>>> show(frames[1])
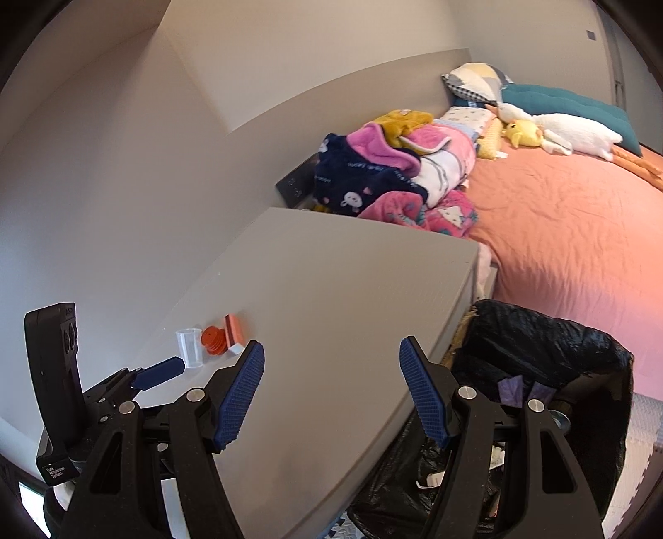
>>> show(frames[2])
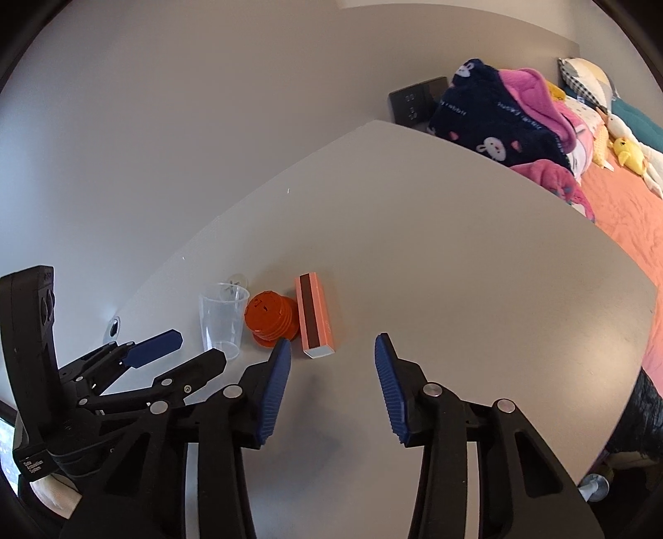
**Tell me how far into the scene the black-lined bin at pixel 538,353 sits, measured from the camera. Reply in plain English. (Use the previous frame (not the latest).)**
It's roughly 11.6 inches from the lens.

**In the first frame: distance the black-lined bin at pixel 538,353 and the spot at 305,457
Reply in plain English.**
14.7 inches

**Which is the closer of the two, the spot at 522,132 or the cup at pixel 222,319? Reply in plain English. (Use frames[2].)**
the cup at pixel 222,319

